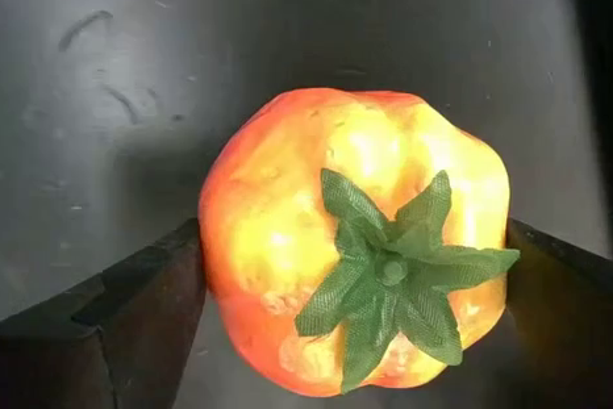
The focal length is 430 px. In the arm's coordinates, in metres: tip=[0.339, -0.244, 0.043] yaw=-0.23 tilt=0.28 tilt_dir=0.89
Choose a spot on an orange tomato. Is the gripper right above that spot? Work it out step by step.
Orange tomato: pixel (355, 238)
Going straight down, the gripper lands at: (364, 244)
Error right in the image ≈ -0.006 m
Error up in the image ≈ 0.008 m
Image right, in the arm's axes = (cos(yaw), sin(yaw)) = (cos(-0.23), sin(-0.23)) = (0.974, -0.228)
Image up, in the arm's axes = (-sin(yaw), cos(yaw)) = (0.228, 0.974)
Move = error right · image right + error up · image up = -0.006 · (0.974, -0.228) + 0.008 · (0.228, 0.974) = (-0.004, 0.009) m
New position = tip + move = (0.339, -0.244) + (-0.004, 0.009) = (0.335, -0.235) m
Length of the move = √((-0.004)² + 0.009²) = 0.010 m
Lined up (within 0.02 m)? 0.010 < 0.02, so yes
